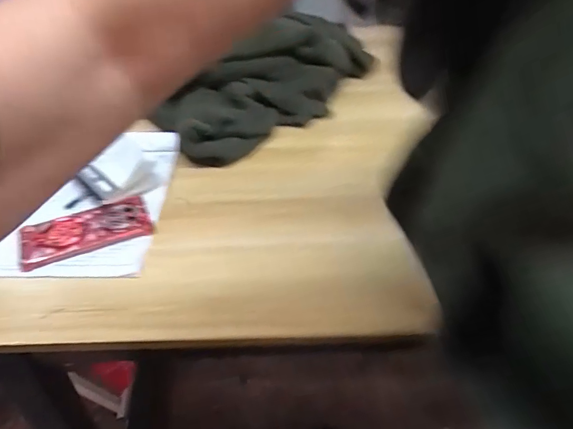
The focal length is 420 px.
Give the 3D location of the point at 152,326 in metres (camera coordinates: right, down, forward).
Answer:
(-0.142, 0.118, 0.436)

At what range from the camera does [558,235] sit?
292 millimetres

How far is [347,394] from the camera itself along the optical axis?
1.074 m

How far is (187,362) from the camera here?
1150 mm

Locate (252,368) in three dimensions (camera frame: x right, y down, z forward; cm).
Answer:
(-9.3, 41.4, 113.7)

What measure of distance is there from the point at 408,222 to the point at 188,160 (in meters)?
0.416

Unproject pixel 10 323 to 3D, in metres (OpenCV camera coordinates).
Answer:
(-0.298, 0.118, 0.428)

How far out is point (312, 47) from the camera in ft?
2.476

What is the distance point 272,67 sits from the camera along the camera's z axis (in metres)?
0.752

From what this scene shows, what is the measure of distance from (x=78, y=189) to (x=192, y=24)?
452 mm

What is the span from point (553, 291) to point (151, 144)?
58.2 cm

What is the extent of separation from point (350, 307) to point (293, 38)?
486mm

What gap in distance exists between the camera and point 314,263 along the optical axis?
0.511m

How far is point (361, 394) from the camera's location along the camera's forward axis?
1.067m

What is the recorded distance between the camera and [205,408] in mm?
1084

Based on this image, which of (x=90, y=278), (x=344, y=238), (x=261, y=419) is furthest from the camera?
(x=261, y=419)

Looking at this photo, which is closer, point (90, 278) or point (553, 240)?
point (553, 240)

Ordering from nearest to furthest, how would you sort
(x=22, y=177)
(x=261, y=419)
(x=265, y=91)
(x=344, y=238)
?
(x=22, y=177) → (x=344, y=238) → (x=265, y=91) → (x=261, y=419)

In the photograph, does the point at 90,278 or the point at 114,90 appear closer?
the point at 114,90

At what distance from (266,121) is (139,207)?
0.285 metres

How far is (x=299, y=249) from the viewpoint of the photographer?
528 mm

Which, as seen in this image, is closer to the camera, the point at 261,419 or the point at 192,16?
the point at 192,16

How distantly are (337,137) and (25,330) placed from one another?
0.548 metres
